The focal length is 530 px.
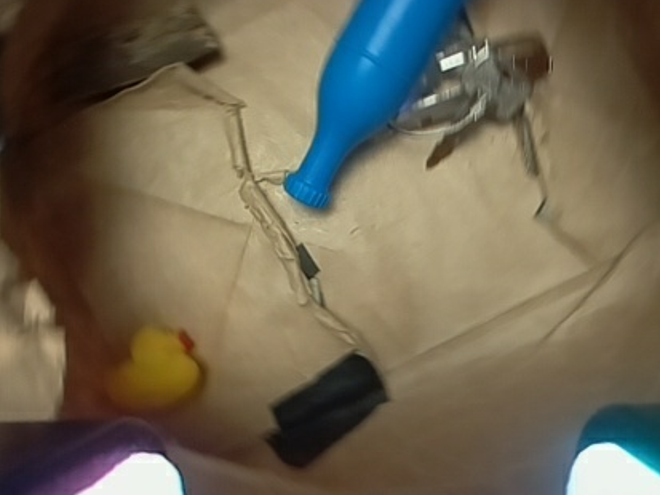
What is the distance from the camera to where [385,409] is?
213 millimetres

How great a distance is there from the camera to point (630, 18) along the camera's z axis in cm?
19.3

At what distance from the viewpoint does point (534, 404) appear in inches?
7.38

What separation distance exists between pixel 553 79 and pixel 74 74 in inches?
7.60

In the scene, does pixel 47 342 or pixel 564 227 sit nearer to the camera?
pixel 47 342

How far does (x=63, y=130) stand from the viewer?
22.4cm

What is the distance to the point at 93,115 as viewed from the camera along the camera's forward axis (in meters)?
0.223

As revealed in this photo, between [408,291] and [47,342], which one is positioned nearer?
[47,342]

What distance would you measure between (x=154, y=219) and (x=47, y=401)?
0.104 meters

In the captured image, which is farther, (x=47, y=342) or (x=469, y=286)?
(x=469, y=286)

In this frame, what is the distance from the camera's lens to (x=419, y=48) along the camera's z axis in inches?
7.25

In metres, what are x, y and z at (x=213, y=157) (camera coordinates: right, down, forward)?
(-0.048, -0.037, 0.221)

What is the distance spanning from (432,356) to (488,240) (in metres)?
0.054

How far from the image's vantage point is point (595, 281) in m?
0.210

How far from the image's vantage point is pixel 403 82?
18.8 centimetres

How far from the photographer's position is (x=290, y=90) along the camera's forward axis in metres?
0.219

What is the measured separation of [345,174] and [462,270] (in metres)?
0.062

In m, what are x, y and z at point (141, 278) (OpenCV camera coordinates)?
(-0.079, 0.013, 0.223)

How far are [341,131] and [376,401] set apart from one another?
10.9cm

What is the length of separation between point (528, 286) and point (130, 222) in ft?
0.550

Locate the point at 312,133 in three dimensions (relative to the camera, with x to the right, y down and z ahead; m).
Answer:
(-0.007, -0.047, 0.219)
